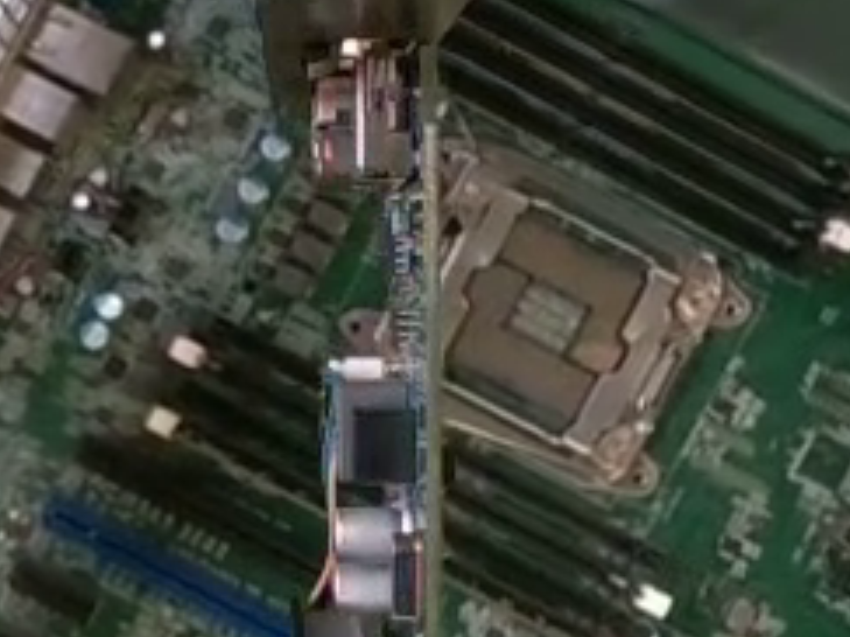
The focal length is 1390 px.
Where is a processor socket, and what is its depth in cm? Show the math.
Location: (578, 306)
Edge pixels: (511, 443), (616, 211)
Apparent size = √((616 - 511)² + (443 - 211)²) = 255 px
True size ≈ 7.3 cm
Depth = focal length · true size / apparent size = 1390 · 7.3 / 255 = 39.8 cm
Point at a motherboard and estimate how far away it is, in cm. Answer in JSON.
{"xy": [757, 358], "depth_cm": 39.8}
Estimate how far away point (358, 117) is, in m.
0.165
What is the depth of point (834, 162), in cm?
38.9
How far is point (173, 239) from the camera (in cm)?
39.7
